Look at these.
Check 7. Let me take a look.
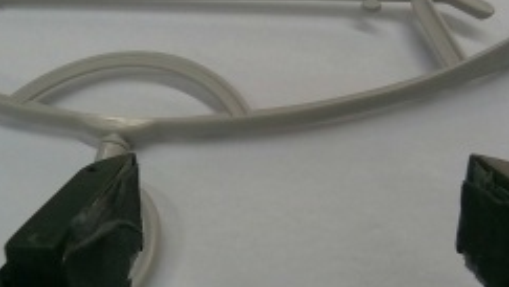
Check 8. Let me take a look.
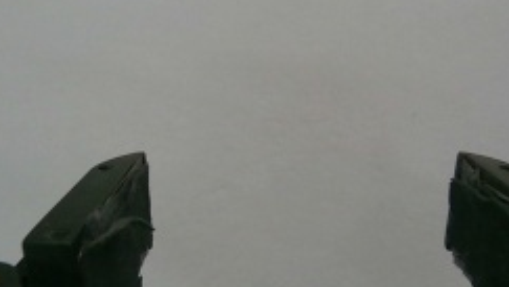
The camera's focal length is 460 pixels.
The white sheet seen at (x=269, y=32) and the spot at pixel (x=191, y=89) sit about 5 centimetres from each other.
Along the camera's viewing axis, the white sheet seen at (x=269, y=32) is 24 centimetres out.
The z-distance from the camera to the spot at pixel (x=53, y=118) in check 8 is 22 centimetres.
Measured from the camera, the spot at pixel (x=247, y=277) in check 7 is 18 centimetres away.
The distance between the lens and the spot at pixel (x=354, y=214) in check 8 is 18 centimetres.
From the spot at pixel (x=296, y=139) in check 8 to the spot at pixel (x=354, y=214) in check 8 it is 4 centimetres.
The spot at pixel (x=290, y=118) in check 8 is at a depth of 21 centimetres.
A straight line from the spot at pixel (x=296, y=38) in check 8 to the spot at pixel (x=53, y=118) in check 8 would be 13 centimetres long.
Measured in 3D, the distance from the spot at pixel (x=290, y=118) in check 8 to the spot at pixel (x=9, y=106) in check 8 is 14 centimetres.
